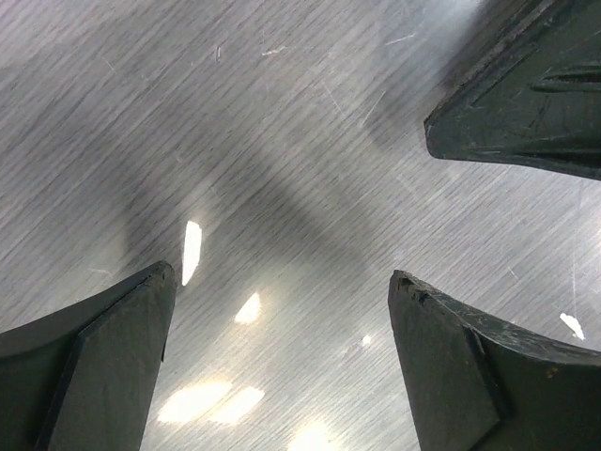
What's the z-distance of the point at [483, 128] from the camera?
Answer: It's roughly 12.0 centimetres from the lens.
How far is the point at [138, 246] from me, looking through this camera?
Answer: It's roughly 15.0 centimetres from the lens.
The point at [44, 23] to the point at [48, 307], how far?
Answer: Somewhere around 9.9 centimetres.
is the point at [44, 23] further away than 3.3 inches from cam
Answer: Yes.
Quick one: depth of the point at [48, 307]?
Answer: It's 15.0 centimetres away.
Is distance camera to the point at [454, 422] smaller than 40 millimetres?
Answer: No.
